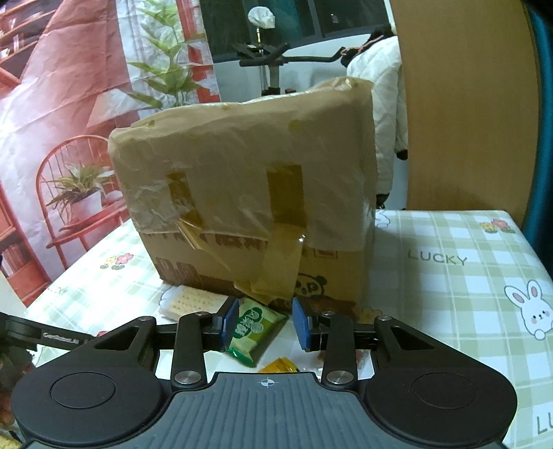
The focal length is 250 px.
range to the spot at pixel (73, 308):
14 inches.
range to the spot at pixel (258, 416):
2 inches.
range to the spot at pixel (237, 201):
9 inches.
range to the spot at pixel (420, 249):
13 inches.
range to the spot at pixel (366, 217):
8 inches.
